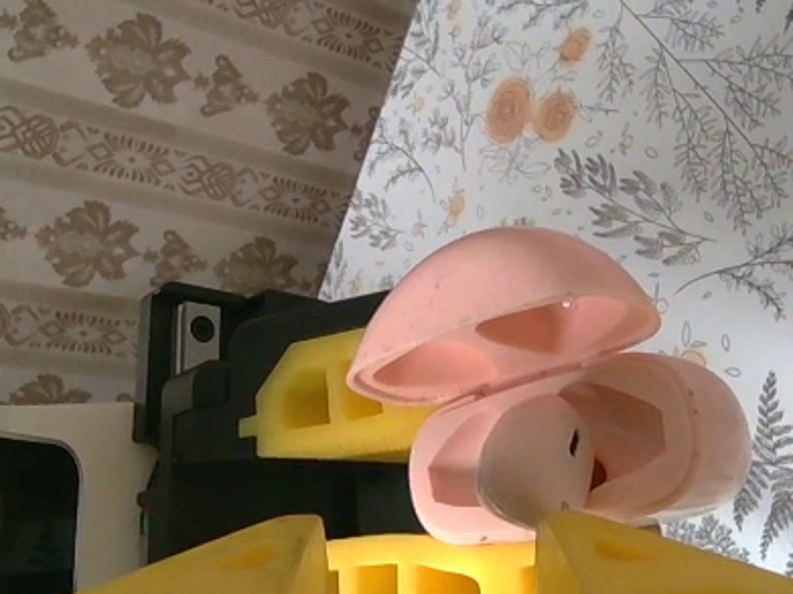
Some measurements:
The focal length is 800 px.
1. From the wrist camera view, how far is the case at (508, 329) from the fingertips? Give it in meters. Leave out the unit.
0.029
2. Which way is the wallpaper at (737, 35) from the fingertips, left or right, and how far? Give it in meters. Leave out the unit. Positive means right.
0.139
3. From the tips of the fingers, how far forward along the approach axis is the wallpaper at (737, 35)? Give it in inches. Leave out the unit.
11.1
